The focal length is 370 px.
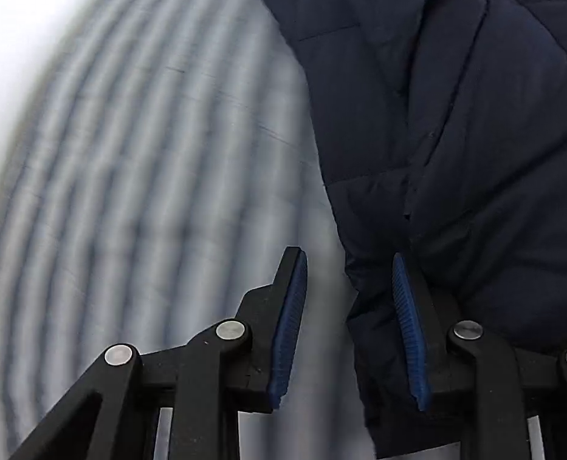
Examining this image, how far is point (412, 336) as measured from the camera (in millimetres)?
82

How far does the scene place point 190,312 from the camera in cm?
14.0

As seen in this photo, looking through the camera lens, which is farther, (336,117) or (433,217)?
(336,117)

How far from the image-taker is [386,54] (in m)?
0.109

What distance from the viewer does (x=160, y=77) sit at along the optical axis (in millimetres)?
175

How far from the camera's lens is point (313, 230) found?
0.144 m

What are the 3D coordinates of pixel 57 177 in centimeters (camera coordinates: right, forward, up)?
(-11.4, 16.3, 2.1)

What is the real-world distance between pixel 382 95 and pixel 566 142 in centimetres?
6.4

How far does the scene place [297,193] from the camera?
0.149 metres

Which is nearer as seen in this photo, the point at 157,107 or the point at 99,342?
the point at 99,342

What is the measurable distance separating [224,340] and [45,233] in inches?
5.03

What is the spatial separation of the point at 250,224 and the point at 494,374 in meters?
0.105

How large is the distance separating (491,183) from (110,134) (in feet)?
0.545

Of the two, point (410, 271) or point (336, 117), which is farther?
point (336, 117)

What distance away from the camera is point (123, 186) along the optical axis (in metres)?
0.158

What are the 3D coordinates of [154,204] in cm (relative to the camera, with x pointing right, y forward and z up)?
(-5.5, 15.3, 0.9)

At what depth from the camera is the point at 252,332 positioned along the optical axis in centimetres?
8.6
